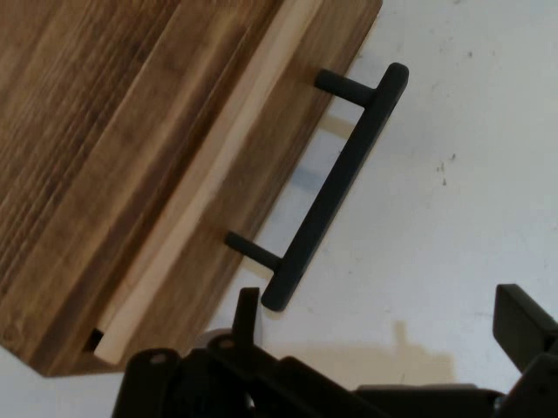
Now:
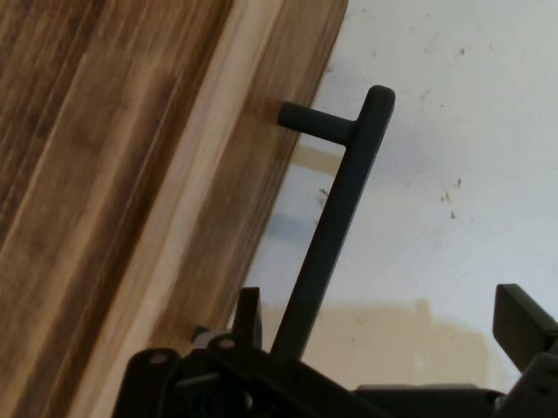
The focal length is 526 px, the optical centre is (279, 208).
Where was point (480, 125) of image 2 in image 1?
[477, 113]
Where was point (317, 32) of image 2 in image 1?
[354, 20]
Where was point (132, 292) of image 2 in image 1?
[191, 183]
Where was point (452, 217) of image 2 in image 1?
[444, 184]
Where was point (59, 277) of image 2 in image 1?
[142, 161]
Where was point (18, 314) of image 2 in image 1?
[107, 184]
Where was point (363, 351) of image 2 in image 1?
[356, 281]
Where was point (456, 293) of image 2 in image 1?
[439, 244]
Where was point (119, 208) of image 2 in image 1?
[191, 117]
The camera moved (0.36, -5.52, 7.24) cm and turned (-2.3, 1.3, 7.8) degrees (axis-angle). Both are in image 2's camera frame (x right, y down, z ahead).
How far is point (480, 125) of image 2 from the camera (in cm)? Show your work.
In image 1: (477, 113)
Lens distortion: small
Without the rotation = (477, 113) rotated by (2.3, -1.3, -7.8) degrees = (449, 67)
Disparity in y = 67 - 125 = -58 px
Pixels from centre = 67 - 208 = -141 px
Depth = (focal length · move down - pixels from centre · move ahead) / disparity = (526 · (-5.52) - (-141) · 7.24) / (-58) = (-2903.52 - (-1020.84)) / (-58) = -1882.68 / (-58) = 32.5 cm
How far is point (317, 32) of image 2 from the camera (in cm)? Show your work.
In image 1: (354, 20)
Lens distortion: small
Without the rotation = (354, 20) rotated by (2.3, -1.3, -7.8) degrees = (315, -11)
Disparity in y = -11 - 32 = -43 px
Pixels from centre = -11 - 208 = -219 px
Depth = (focal length · move down - pixels from centre · move ahead) / disparity = (526 · (-5.52) - (-219) · 7.24) / (-43) = (-2903.52 - (-1585.56)) / (-43) = -1317.96 / (-43) = 30.7 cm
